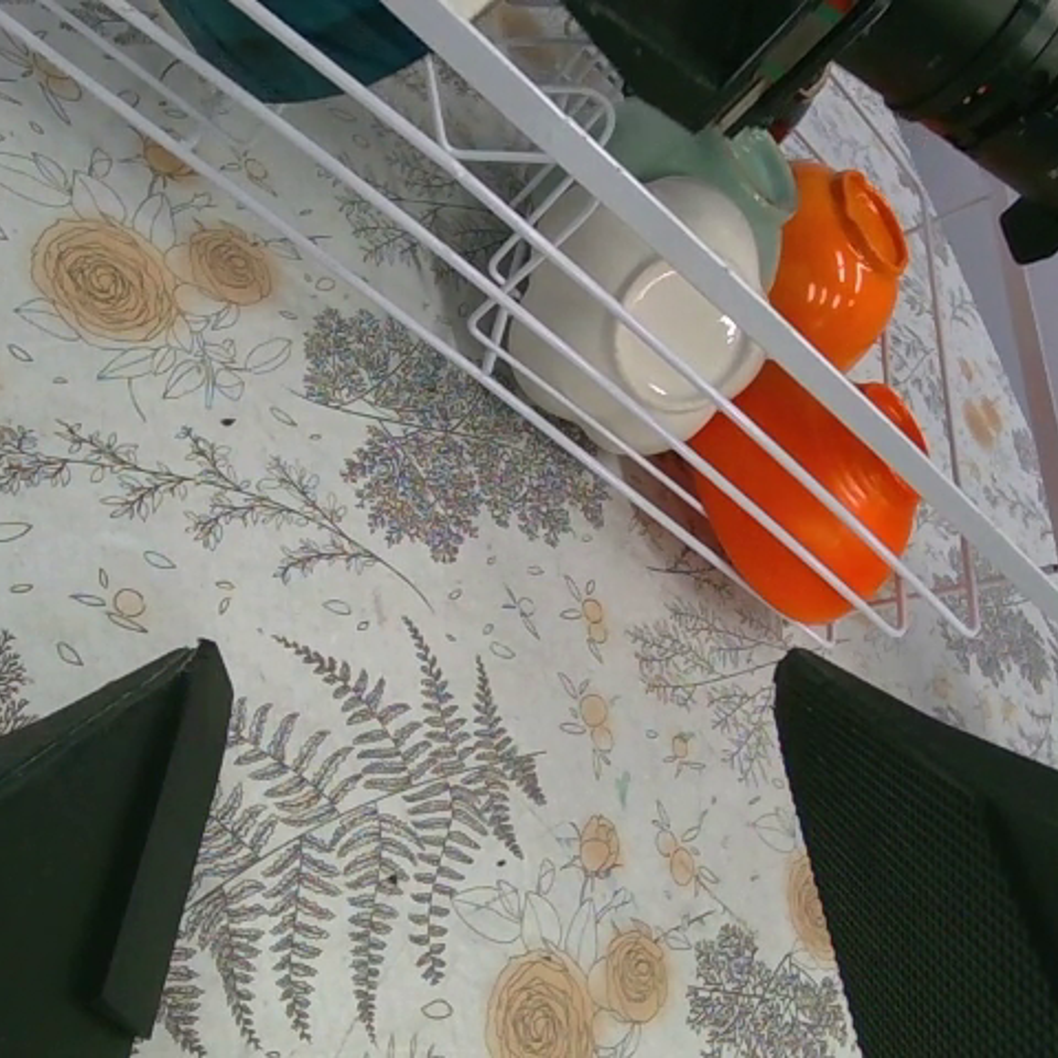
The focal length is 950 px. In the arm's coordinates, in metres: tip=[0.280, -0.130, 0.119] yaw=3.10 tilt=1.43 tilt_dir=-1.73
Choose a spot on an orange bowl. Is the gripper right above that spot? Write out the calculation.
Orange bowl: pixel (843, 463)
Where the gripper would land: (202, 797)
Error right in the picture ≈ 0.189 m
Error up in the picture ≈ 0.137 m
Picture right, in the arm's axes = (cos(yaw), sin(yaw)) = (cos(3.10), sin(3.10)) = (-0.999, 0.042)
Picture up, in the arm's axes = (-sin(yaw), cos(yaw)) = (-0.042, -0.999)
Move = error right × picture right + error up × picture up = 0.189 × (-0.999, 0.042) + 0.137 × (-0.042, -0.999) = (-0.195, -0.129) m
Target = tip + move = (0.280, -0.130) + (-0.195, -0.129) = (0.085, -0.259) m
Length of the move = √((-0.195)² + (-0.129)²) = 0.234 m
Lined up (within 0.02 m)? 0.234 ≥ 0.02, so no
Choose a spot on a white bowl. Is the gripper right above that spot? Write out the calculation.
White bowl: pixel (609, 252)
Where the gripper would land: (202, 797)
Error right in the picture ≈ 0.075 m
Error up in the picture ≈ 0.169 m
Picture right, in the arm's axes = (cos(yaw), sin(yaw)) = (cos(3.10), sin(3.10)) = (-0.999, 0.042)
Picture up, in the arm's axes = (-sin(yaw), cos(yaw)) = (-0.042, -0.999)
Move = error right × picture right + error up × picture up = 0.075 × (-0.999, 0.042) + 0.169 × (-0.042, -0.999) = (-0.082, -0.166) m
Target = tip + move = (0.280, -0.130) + (-0.082, -0.166) = (0.198, -0.296) m
Length of the move = √((-0.082)² + (-0.166)²) = 0.185 m
Lined up (within 0.02 m)? 0.185 ≥ 0.02, so no
